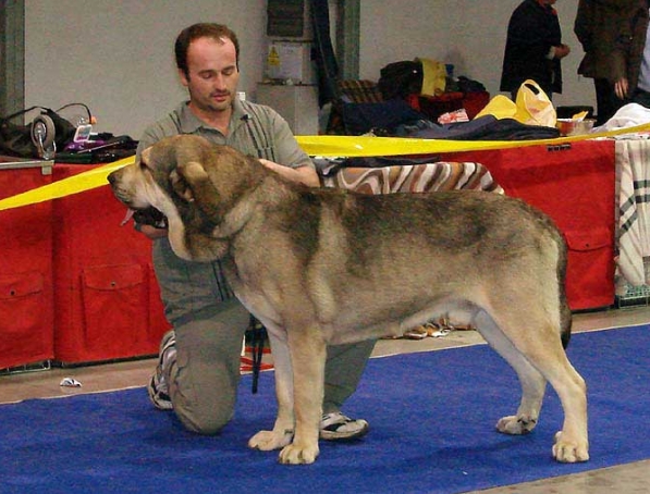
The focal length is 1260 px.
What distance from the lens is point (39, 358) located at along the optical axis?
602 cm

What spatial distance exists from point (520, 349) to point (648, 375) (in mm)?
1711

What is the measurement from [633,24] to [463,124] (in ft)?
7.95

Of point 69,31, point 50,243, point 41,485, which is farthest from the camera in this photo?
point 69,31

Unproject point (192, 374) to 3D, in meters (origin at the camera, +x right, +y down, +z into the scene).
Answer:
(-0.52, 0.50, 4.93)

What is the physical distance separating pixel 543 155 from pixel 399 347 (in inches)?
61.4

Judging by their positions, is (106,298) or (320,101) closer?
(106,298)

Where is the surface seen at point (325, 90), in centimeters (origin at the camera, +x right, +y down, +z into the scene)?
(0, -153, 1238)

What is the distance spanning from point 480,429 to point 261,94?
26.3 ft

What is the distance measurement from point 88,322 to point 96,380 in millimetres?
314

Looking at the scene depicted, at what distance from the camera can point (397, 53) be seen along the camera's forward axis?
13.7 metres

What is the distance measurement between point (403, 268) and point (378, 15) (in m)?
9.37

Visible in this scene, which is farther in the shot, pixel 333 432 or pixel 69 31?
pixel 69 31

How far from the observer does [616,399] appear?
5450mm

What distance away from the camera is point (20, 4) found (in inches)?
414

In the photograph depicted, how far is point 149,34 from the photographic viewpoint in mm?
11710

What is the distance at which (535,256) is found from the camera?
4446 mm

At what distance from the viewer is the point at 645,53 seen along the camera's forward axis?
31.2ft

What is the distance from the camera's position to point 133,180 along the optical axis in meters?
4.34

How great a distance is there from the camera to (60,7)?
11.0 m

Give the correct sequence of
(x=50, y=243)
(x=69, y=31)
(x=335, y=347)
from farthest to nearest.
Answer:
(x=69, y=31), (x=50, y=243), (x=335, y=347)

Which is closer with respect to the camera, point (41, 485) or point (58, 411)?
point (41, 485)

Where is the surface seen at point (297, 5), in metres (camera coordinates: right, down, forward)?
(-0.27, -2.36, 12.37)
